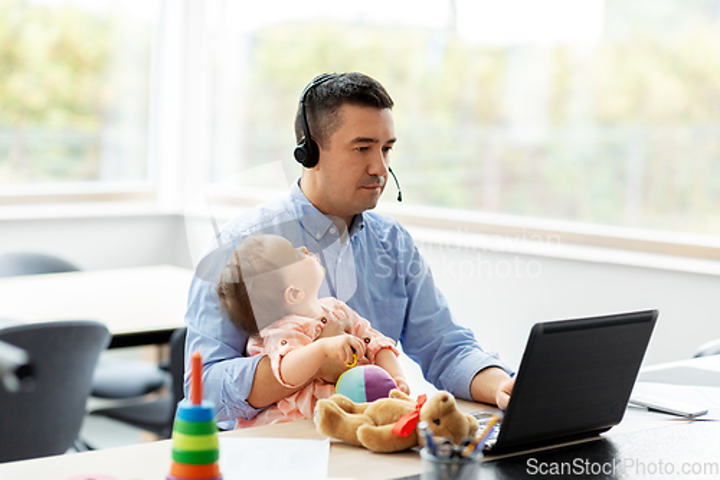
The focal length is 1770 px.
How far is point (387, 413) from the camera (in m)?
2.63
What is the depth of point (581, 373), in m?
2.62
